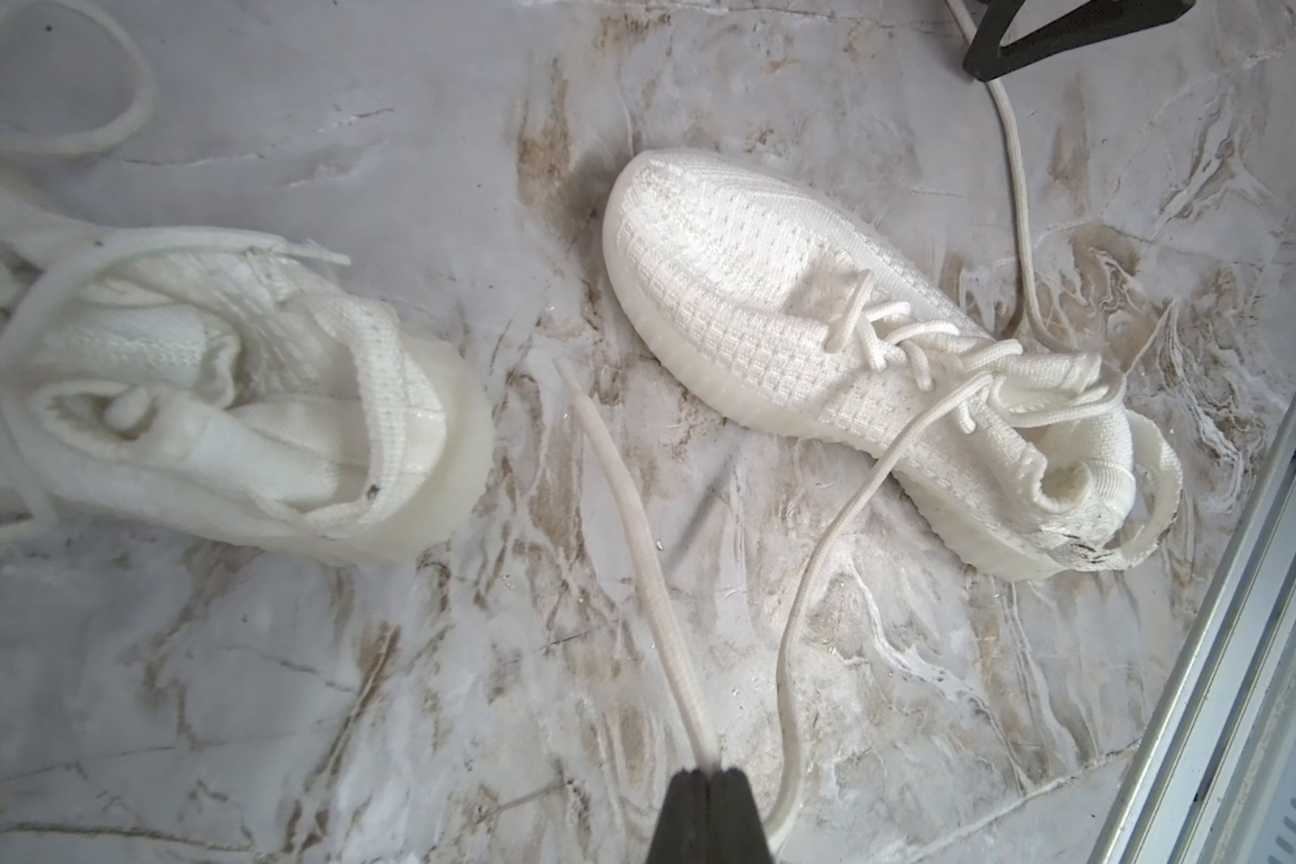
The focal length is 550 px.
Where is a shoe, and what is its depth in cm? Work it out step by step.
Location: (786, 315)
Edge pixels: (606, 213), (1160, 533)
Size in the image = sqrt((1160 - 606)^2 + (533 - 213)^2) = 640 px
Actual size: about 22.7 cm
Distance from the camera = focal length * actual size / size in the image = 550 * 22.7 / 640 = 19.5 cm
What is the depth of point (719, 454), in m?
0.228
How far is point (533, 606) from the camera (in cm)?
20.7
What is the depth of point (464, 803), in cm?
19.9
